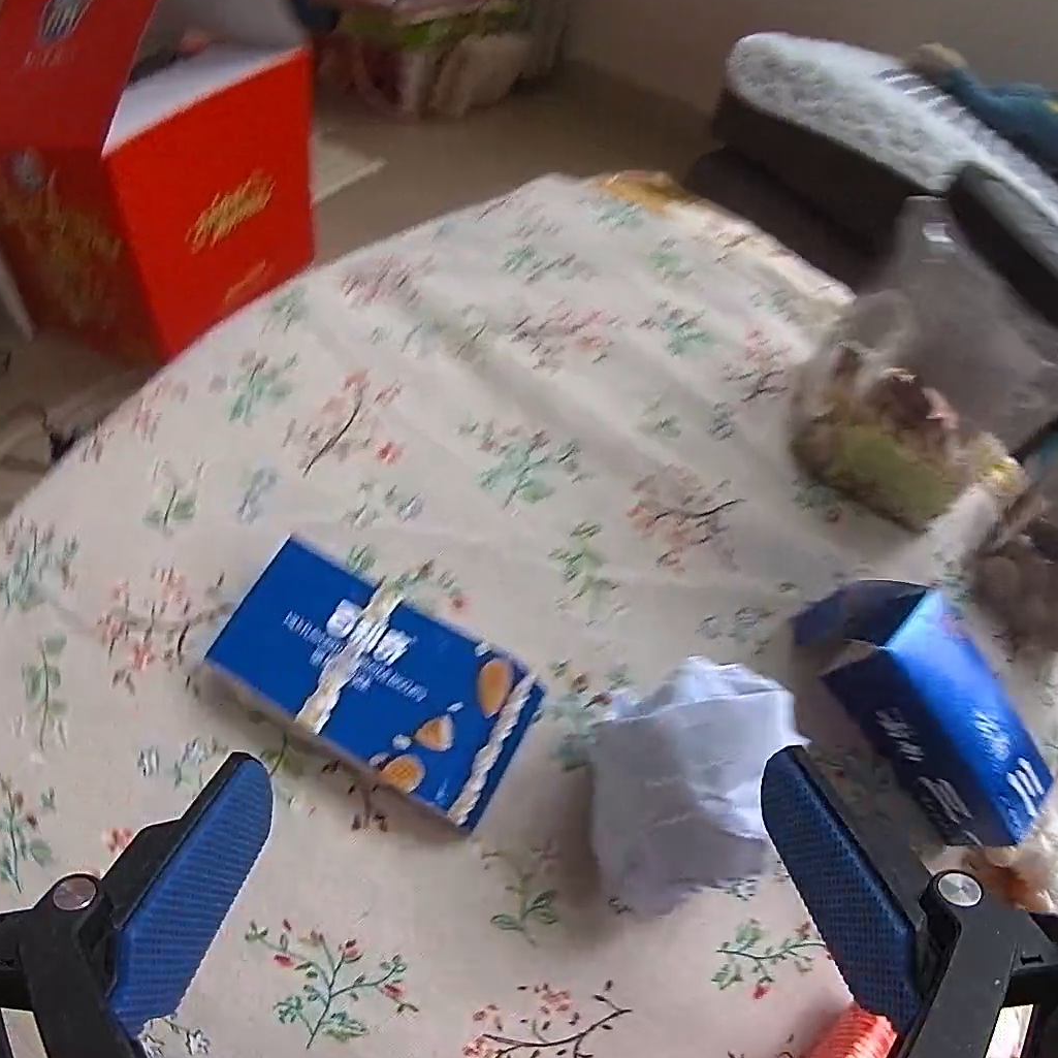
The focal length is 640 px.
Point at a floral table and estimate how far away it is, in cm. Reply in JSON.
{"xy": [425, 367], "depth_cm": 27.8}
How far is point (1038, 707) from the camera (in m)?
0.252
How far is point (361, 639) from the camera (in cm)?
20.2
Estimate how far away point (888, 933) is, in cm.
6.4
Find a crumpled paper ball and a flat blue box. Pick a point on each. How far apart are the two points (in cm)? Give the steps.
Crumpled paper ball: at (685, 781), depth ≈ 15.4 cm
Flat blue box: at (373, 678), depth ≈ 19.7 cm
Gap across the image ≈ 9.1 cm
Depth gap = 19.7 − 15.4 = 4.3 cm
Distance = √(gap across the image² + depth gap²) = √(9.1² + 4.3²) = 10.1 cm
